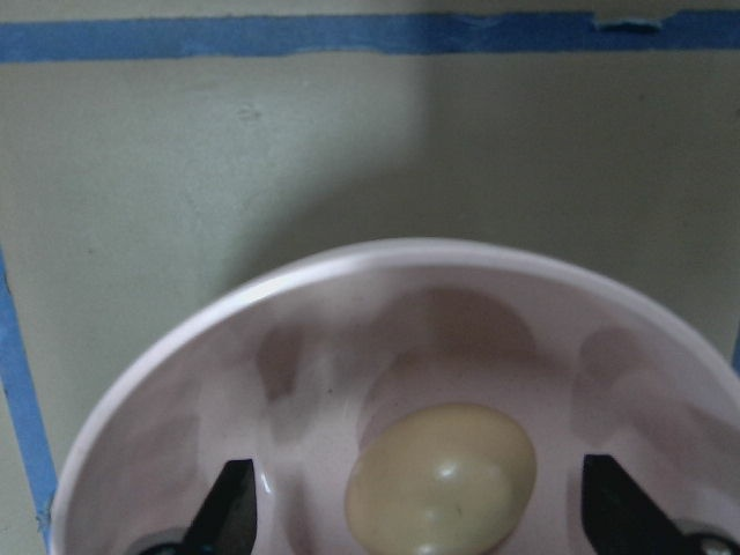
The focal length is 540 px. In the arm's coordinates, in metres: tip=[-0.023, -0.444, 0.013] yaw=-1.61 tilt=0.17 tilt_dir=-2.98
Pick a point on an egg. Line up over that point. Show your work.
Egg: pixel (441, 481)
Where the gripper would land: (414, 471)
Gap right in the picture ≈ 0.006 m
Gap up in the picture ≈ 0.006 m
Picture right, in the arm's axes = (cos(yaw), sin(yaw)) = (cos(-1.61), sin(-1.61)) = (-0.039, -0.999)
Picture up, in the arm's axes = (-sin(yaw), cos(yaw)) = (0.999, -0.039)
Move = gap right × picture right + gap up × picture up = 0.006 × (-0.039, -0.999) + 0.006 × (0.999, -0.039) = (0.006, -0.006) m
Goal = tip + move = (-0.023, -0.444) + (0.006, -0.006) = (-0.017, -0.450) m
Distance to move = √(0.006² + (-0.006)²) = 0.008 m
Lined up before moving (within 0.02 m)? 0.008 < 0.02, so yes
